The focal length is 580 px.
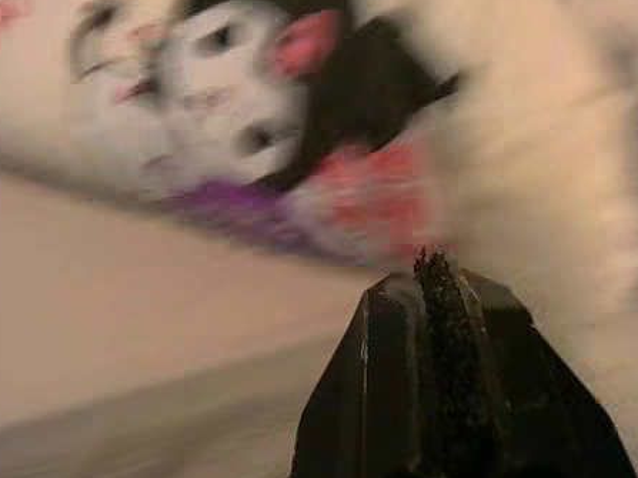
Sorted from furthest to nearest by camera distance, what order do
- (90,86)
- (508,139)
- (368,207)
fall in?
(90,86), (368,207), (508,139)

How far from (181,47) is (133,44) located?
2.9cm

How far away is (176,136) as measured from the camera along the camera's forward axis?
0.293 metres

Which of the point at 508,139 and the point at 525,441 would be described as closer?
the point at 525,441

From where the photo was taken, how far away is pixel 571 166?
21.0 cm

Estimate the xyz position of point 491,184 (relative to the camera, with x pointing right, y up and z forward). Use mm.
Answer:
(69, 22, 228)

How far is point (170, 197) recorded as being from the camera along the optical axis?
0.317 m

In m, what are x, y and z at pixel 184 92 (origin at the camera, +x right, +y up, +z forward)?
(-0.065, 0.071, 0.286)

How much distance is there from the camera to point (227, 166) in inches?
11.15

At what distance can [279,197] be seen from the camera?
0.922ft

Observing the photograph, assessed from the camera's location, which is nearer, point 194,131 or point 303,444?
point 303,444

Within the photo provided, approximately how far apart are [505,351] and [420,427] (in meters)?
0.016

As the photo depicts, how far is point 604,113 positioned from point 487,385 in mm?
170

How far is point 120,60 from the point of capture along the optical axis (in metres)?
0.302

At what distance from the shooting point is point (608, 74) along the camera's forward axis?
0.655ft

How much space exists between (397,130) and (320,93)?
0.040m

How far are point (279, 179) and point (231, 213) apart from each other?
47 millimetres

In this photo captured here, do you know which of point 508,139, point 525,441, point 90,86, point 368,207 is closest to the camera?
point 525,441

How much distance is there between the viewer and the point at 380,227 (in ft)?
0.873

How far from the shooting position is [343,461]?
0.208ft

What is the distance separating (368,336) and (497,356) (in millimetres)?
17

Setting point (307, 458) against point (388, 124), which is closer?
point (307, 458)

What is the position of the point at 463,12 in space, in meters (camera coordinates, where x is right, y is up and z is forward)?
(0.058, 0.092, 0.230)
